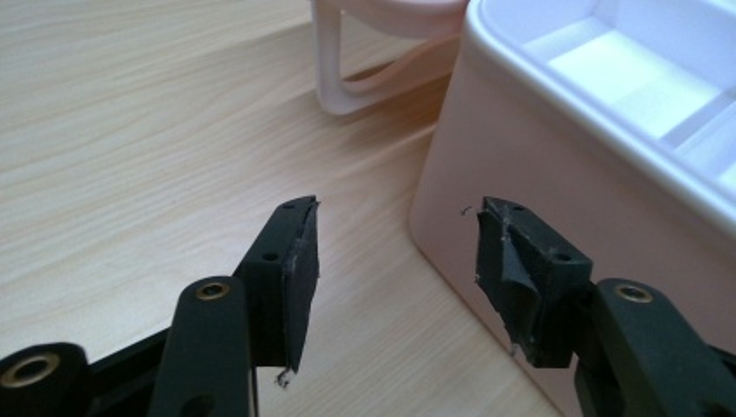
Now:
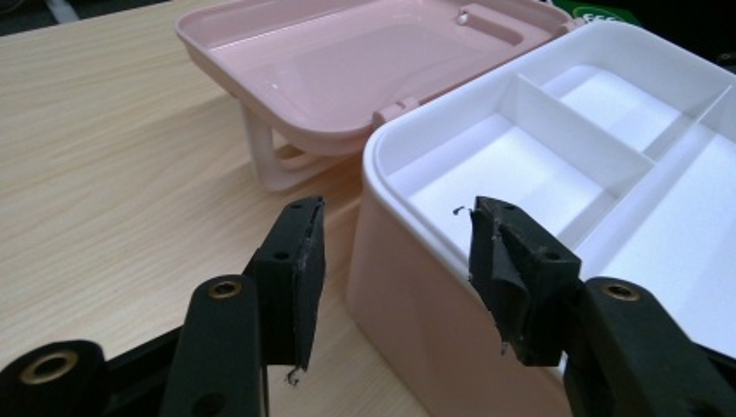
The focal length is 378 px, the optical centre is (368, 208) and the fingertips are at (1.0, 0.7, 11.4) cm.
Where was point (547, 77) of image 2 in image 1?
out of view
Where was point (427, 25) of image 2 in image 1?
out of view
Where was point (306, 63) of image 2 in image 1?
out of view
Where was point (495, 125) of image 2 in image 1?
[591, 28]
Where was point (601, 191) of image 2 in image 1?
[719, 94]
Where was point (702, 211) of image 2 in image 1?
out of view
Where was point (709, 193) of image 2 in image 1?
out of view
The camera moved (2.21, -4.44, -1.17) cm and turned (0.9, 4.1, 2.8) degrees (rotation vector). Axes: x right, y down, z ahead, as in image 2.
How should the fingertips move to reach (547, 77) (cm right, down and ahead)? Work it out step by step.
Match in image 1: out of view, so can't triangulate
Estimated depth: about 22.0 cm
Right of the camera = (x - centre x) * depth / focal length = (547 - 368) * 22.0 / 378 = 10.4 cm
Down from the camera = (y - centre y) * depth / focal length = (77 - 208) * 22.0 / 378 = -7.6 cm
Offset = (right, down, depth) - fingertips = (10.4, -7.6, 22.0) - (1.0, 0.7, 11.4) = (9.4, -8.3, 10.6) cm
If I closed now, would that point be between the fingertips? no
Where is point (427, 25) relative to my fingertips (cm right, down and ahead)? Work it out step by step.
Match in image 1: out of view, so can't triangulate
Estimated depth: about 29.4 cm
Right of the camera: about 4.7 cm
Down from the camera: about -14.4 cm
Offset = (right, down, depth) - fingertips = (4.7, -14.4, 29.4) - (1.0, 0.7, 11.4) = (3.7, -15.1, 18.0) cm
If I closed now, would that point be between the fingertips? no
